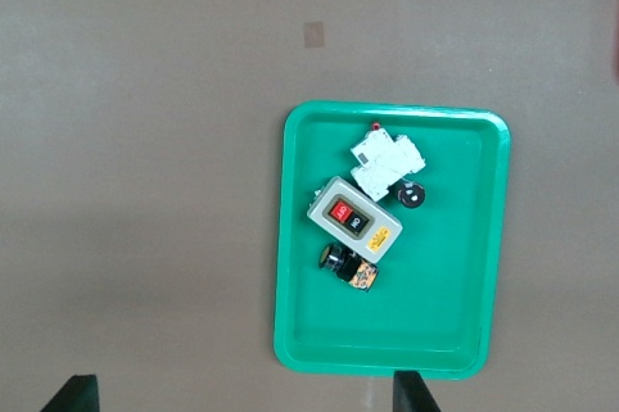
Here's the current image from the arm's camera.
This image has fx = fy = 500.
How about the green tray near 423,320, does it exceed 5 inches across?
Yes.
